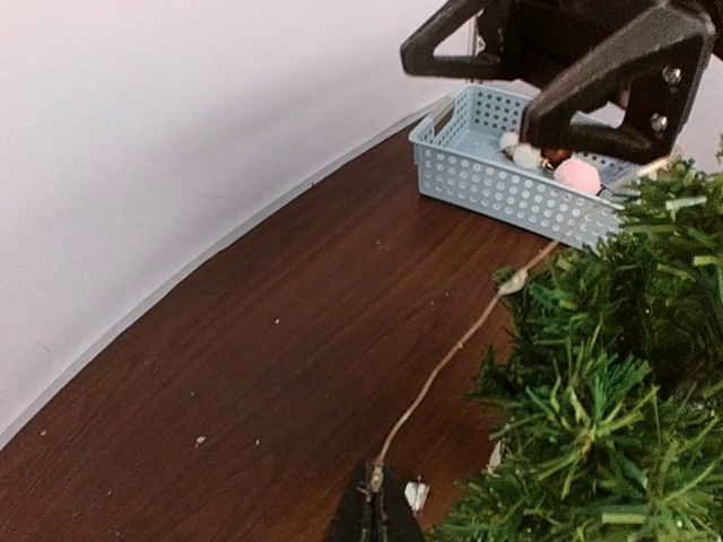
Along the viewing direction, how far away is point (244, 140)? Answer in mm. Just the number.
Answer: 423
please estimate depth for point (200, 94)
Answer in mm. Just the number.
Answer: 347
Range to point (268, 186)? Answer in mm. Just the number.
Answer: 490
depth from camera for point (339, 309)
Answer in mm. Just the number.
Answer: 376
Point (390, 360) and point (489, 102): which is further from the camera?
Answer: point (489, 102)
From the camera, how far is point (196, 494)? Answer in mm. Just the number.
Answer: 266
How long would a straight line from point (390, 360) to point (244, 140) be? Answer in mm. Just the number.
Answer: 309
